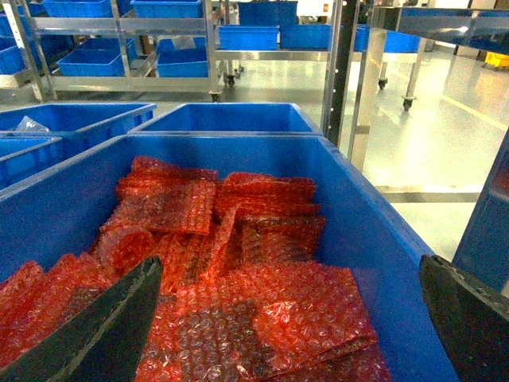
Prompt: Give the distance from the end effector fingertips to the red bubble wrap near column 124, row 247. No need to be exact.
Response: 11 inches

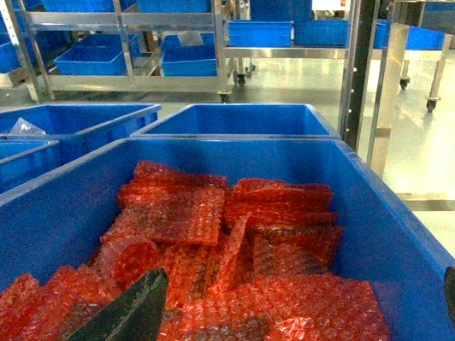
Prompt: Give the distance from the end effector fingertips to the red bubble wrap near column 186, row 217. No need to be exact.
Response: 14 inches

